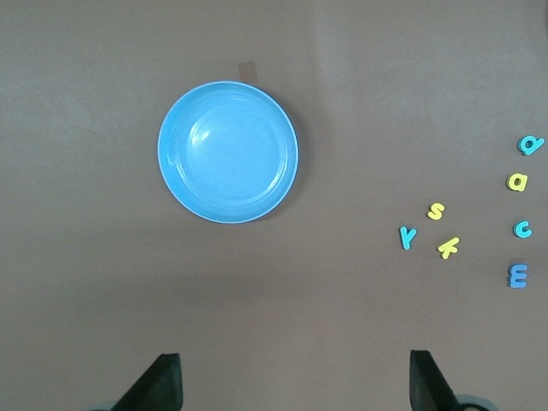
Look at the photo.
- How far ahead along the tool axis is the blue plate @ (226, 144) from the TCP?
[A] 68.4 in
[B] 33.0 in
[C] 15.9 in
[D] 7.7 in
- [C]
- You're looking through the wrist camera. How would you move to aim straight at the blue plate @ (226, 144)?
[A] right 5.0 in, down 5.0 in
[B] left 5.0 in, up 5.0 in
[C] left 5.0 in, down 5.0 in
[D] right 5.0 in, up 5.0 in
- [B]
